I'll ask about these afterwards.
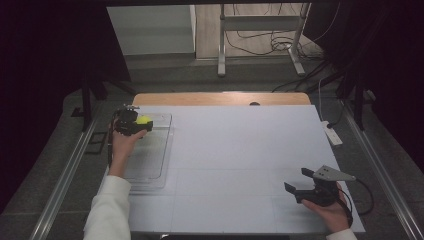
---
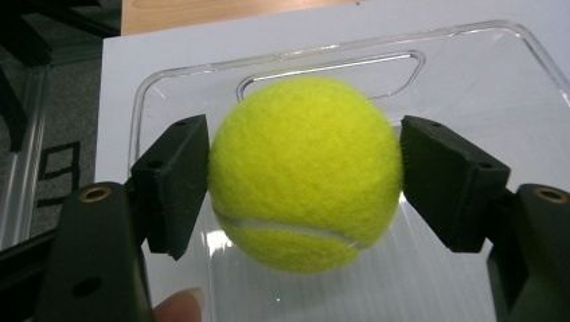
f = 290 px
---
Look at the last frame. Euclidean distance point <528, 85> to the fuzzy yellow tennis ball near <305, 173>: 8 in
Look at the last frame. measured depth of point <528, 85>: 8 in
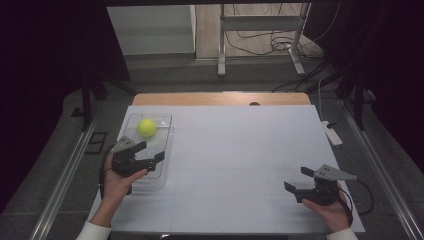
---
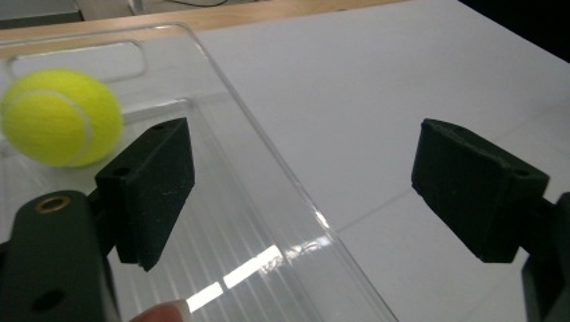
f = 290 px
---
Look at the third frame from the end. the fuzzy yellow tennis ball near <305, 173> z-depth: 3 in
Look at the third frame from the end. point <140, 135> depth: 4 in
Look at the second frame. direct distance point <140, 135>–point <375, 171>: 3 in
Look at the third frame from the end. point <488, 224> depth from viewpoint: 3 in
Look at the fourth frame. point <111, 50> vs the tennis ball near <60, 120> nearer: The tennis ball near <60, 120>
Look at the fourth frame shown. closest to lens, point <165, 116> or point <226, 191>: Point <226, 191>
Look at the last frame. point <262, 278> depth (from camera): 7 in
